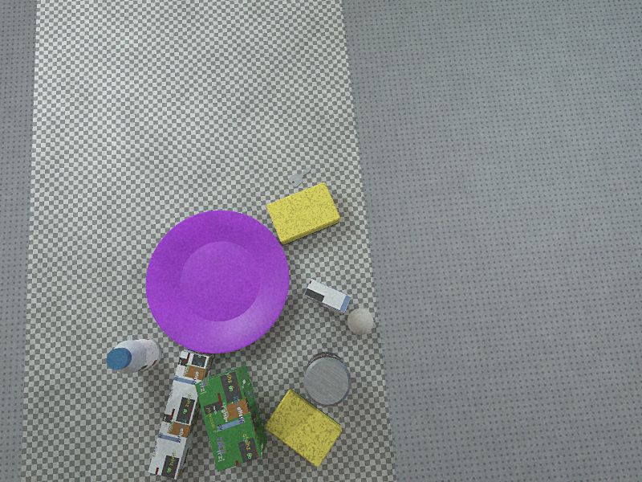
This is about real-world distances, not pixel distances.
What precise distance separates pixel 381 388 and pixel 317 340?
0.13m

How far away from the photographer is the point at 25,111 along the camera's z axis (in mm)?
1477

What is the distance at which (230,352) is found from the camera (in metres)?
0.71

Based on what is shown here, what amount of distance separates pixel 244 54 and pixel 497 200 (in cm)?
97.9

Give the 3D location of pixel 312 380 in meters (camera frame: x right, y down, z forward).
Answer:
(-0.012, 0.191, 0.588)

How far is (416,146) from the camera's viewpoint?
4.781 feet

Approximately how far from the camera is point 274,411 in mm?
668

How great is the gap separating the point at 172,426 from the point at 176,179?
41.1 cm

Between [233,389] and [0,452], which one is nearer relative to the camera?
[233,389]

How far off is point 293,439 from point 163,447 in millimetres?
197

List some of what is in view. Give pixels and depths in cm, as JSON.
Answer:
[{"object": "box", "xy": [232, 418], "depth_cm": 61.8}, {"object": "bottle", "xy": [134, 355], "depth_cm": 62.5}, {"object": "key", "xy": [298, 177], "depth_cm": 76.6}]

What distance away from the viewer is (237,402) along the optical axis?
2.042 feet

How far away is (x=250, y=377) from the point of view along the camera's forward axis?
706 mm

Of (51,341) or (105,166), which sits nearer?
(51,341)

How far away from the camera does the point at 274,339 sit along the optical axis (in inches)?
28.23

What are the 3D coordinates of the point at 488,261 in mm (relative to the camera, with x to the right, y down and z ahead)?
(542, 66, 1386)

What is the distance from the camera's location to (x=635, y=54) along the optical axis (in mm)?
1524

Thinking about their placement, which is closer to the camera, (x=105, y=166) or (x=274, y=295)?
(x=274, y=295)
